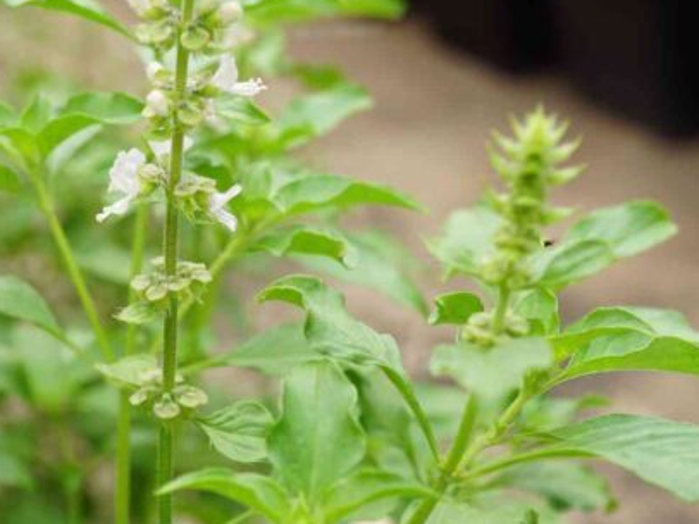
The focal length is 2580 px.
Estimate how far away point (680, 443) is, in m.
0.34
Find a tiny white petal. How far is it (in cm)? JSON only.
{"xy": [123, 183], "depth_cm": 36.0}
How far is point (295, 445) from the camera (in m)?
0.34
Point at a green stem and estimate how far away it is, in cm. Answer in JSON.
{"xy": [176, 255], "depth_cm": 36.2}
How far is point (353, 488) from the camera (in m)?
0.34
